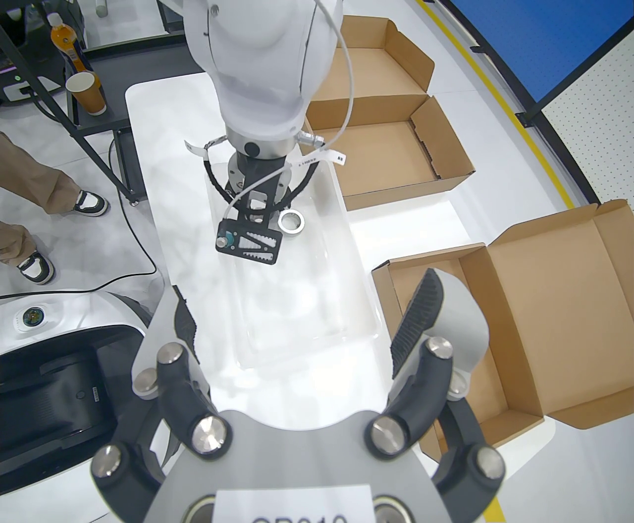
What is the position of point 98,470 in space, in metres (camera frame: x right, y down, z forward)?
(-0.055, 0.054, 0.056)

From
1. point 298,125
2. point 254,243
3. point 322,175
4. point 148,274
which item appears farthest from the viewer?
point 148,274

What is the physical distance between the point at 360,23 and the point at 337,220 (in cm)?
53.9

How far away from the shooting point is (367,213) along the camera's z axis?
1.576 ft

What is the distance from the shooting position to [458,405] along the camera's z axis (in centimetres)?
7.4

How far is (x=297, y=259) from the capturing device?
430 mm

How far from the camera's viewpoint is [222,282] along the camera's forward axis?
397 millimetres

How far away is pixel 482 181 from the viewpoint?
4.256ft

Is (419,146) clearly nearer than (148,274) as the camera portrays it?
Yes

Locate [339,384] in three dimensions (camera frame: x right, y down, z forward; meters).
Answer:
(0.046, 0.206, 0.388)

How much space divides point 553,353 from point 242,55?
0.606 meters

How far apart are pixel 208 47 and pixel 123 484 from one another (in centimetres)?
23.2

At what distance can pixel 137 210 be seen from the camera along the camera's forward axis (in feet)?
3.440

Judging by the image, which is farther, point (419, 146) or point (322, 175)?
point (419, 146)

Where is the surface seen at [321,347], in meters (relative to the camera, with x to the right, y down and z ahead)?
(0.017, 0.149, 0.398)

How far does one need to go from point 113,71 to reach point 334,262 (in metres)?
0.975

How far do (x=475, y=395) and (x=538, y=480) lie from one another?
1182 millimetres

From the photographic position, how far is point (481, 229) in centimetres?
121.4

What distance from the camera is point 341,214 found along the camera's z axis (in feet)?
1.216

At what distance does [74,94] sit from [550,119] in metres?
2.273

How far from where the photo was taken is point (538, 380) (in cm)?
38.0

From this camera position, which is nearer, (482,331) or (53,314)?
(482,331)

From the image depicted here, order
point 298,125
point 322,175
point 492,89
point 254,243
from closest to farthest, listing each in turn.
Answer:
point 298,125, point 254,243, point 322,175, point 492,89
